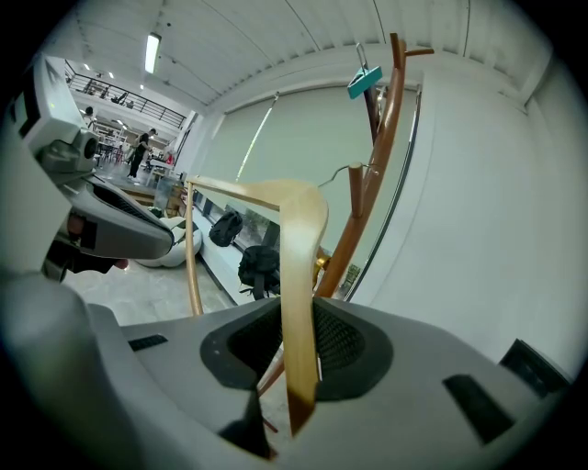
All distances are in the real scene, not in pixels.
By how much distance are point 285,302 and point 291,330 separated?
21 mm

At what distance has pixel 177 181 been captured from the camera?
2.374 m

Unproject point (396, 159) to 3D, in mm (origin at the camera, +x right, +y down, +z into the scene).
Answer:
(709, -512, 783)

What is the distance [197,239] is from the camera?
1.532 m

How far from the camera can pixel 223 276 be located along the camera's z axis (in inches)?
52.50

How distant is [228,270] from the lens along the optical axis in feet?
4.198

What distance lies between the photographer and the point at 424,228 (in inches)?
21.05

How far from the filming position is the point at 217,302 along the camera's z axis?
1.223 m

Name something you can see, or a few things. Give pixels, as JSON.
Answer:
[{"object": "teal clip", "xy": [365, 81]}]

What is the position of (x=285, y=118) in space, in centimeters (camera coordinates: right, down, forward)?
(-12.2, -132.8, 135.8)

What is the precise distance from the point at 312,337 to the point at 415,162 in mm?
912

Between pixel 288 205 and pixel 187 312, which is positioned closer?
pixel 288 205

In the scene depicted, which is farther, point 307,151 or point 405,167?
point 307,151

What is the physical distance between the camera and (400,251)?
593mm

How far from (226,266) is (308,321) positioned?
143.0 cm

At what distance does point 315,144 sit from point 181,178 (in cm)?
315.6

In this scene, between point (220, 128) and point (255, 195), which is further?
point (220, 128)

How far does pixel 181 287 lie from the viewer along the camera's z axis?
44.66 inches
